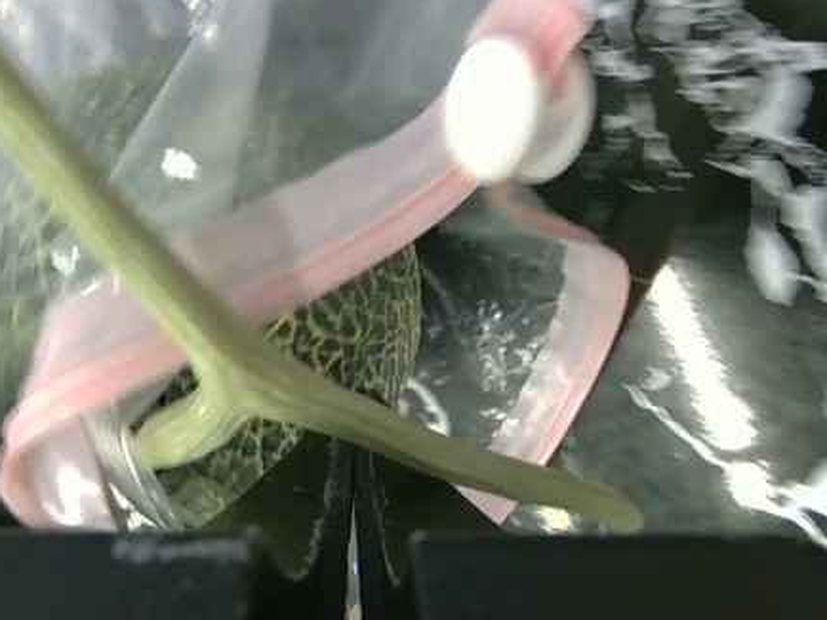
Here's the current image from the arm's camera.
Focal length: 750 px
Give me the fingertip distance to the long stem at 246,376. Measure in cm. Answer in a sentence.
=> The Euclidean distance from the gripper fingertips to the long stem at 246,376 is 5.6 centimeters.
